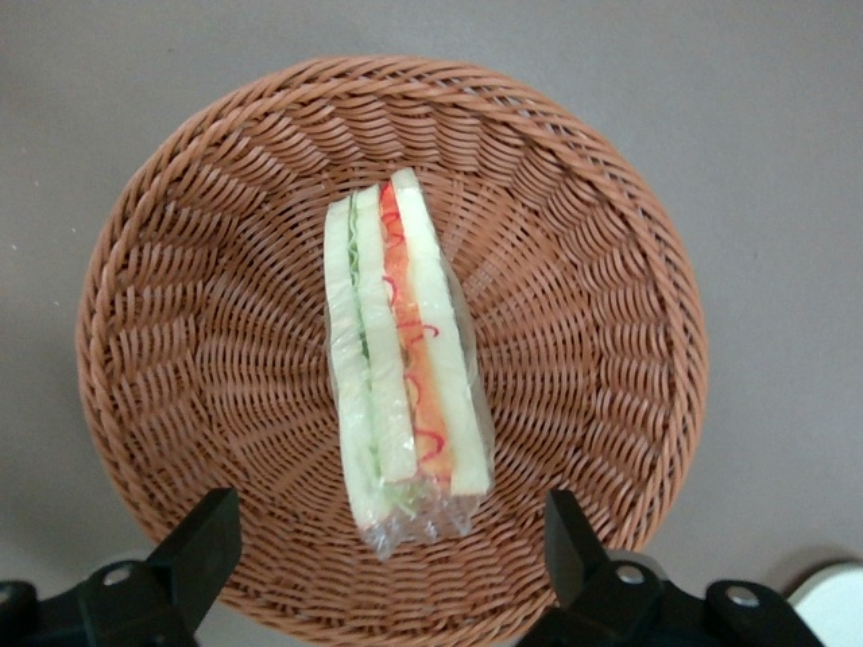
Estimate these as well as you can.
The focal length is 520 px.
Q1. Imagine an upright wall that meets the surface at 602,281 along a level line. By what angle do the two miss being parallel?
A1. 27°.

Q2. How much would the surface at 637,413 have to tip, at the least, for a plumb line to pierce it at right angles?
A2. 64°.

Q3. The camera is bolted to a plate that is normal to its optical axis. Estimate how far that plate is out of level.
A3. 13°.

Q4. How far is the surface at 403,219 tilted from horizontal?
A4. 40°.

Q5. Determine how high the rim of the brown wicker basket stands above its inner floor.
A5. 45mm.

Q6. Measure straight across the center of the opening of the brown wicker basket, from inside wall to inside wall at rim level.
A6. 270mm.

